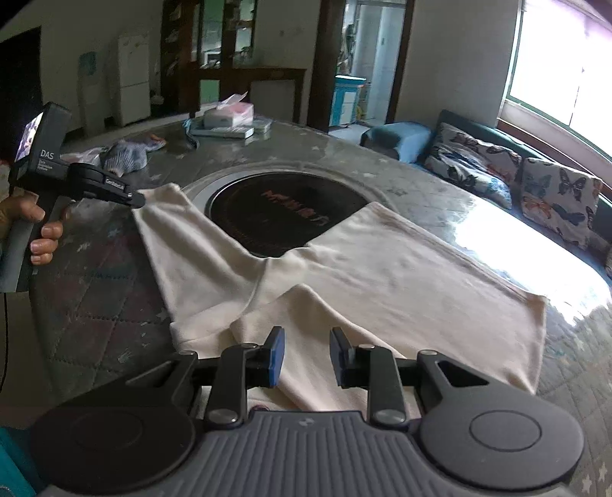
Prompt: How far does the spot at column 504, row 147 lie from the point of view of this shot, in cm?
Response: 142.4 cm

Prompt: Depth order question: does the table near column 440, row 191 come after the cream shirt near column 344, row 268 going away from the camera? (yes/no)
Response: yes

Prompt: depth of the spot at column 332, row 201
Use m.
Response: 0.406 m

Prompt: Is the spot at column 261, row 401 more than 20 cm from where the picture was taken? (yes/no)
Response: no

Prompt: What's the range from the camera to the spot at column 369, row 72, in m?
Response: 3.598 m

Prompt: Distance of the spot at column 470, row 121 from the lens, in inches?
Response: 61.7 in

